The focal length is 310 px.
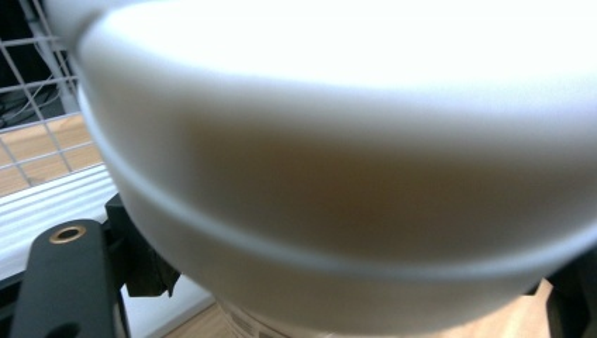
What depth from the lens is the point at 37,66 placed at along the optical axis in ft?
5.09

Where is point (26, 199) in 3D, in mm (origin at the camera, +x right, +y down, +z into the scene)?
(-191, 21, 212)

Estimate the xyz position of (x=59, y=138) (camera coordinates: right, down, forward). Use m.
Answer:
(-0.222, -0.028, 0.282)

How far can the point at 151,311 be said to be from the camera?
158 mm

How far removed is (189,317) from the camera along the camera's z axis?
6.49 inches

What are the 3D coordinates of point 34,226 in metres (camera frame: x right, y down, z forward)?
(-0.170, 0.036, 0.195)

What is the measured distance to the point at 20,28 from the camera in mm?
1448

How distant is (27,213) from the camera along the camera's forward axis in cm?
20.2

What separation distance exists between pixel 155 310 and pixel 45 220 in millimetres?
107

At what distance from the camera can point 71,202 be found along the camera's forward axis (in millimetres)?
212

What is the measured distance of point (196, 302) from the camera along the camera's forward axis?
0.16 meters

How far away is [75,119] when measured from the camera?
0.31m

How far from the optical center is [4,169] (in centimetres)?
24.5
